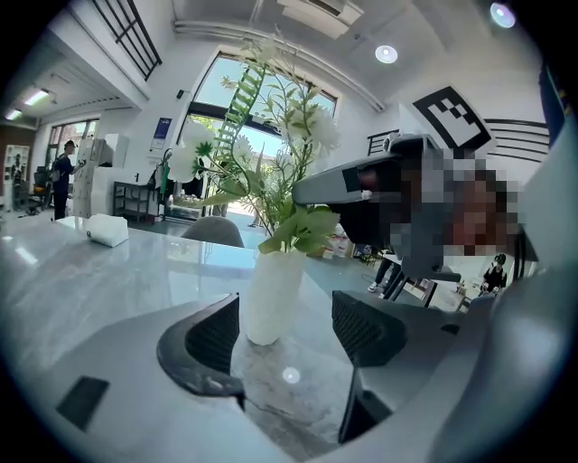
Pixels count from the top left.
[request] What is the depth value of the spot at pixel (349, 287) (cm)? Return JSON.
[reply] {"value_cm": 207.2}
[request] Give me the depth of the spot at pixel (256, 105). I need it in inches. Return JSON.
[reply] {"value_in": 103.3}
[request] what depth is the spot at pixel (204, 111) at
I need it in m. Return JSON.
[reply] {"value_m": 2.220}
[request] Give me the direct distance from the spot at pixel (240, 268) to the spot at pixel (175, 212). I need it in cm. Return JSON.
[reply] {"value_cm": 349.2}
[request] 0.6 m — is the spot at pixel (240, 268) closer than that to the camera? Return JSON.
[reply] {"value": true}
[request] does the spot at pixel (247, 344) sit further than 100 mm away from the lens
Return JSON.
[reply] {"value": true}
